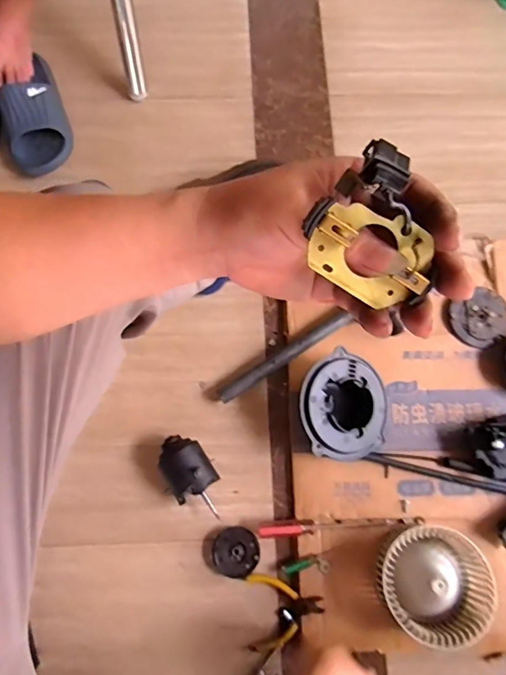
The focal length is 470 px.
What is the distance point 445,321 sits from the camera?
829 millimetres

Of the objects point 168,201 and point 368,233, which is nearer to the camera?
point 368,233

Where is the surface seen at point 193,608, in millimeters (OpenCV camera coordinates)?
(-89, 400, 705)

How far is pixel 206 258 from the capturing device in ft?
0.923

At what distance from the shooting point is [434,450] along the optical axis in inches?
30.29

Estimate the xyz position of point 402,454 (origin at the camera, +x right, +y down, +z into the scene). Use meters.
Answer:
(0.236, 0.185, 0.765)

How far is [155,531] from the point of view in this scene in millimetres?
722

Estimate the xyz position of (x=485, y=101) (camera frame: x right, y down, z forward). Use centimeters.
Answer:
(47.2, -48.3, 97.0)

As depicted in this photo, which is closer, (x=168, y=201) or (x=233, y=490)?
(x=168, y=201)

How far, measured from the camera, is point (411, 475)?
2.476 ft

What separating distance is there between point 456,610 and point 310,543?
221mm

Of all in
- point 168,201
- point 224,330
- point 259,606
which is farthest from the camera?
point 224,330

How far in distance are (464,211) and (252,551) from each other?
0.727 metres

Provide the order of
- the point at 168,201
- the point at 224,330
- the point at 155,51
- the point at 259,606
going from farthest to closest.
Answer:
the point at 155,51, the point at 224,330, the point at 259,606, the point at 168,201

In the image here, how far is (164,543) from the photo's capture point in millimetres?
718

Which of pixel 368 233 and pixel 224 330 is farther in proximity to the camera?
pixel 224 330

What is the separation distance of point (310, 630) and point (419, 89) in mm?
1013

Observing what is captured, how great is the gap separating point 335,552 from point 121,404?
1.325ft

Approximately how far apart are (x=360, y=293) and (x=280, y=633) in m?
0.647

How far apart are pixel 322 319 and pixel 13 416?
52.8 centimetres

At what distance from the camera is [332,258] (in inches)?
9.07

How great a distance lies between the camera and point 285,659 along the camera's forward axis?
69.7cm

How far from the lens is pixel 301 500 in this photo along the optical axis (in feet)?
2.445
